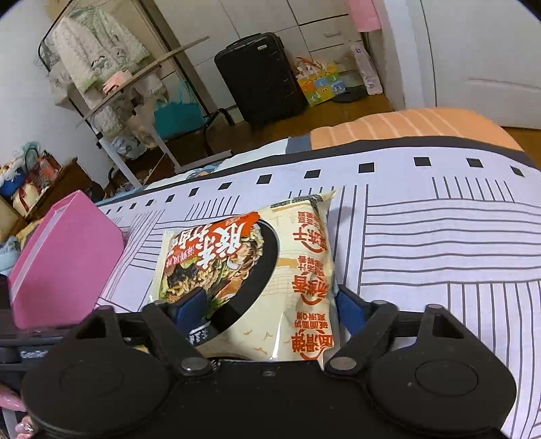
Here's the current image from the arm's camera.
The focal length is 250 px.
<question>Does the surface at <65, 291> or the surface at <355, 51> sit farther from the camera?</question>
<answer>surface at <355, 51></answer>
<question>What's the camera depth reading for the surface at <107, 145>, in m? No need to be exact. Number only.</question>
<answer>0.87</answer>
<question>How far away from the viewer does the surface at <278, 131> sit, in m? No need to be exact. Number only.</question>
<answer>1.29</answer>
<question>If you measured from the camera, would the surface at <421, 61> or the surface at <307, 291> be closer?</question>
<answer>surface at <307, 291></answer>
<question>What's the distance to the surface at <379, 175> from the camera position, in m? No need to be exact. Number only.</question>
<answer>0.20</answer>
<question>Kindly provide the distance between the surface at <421, 61> and the surface at <355, 51>. (Unit: m) No need to be exact. Number only.</question>
<answer>0.54</answer>
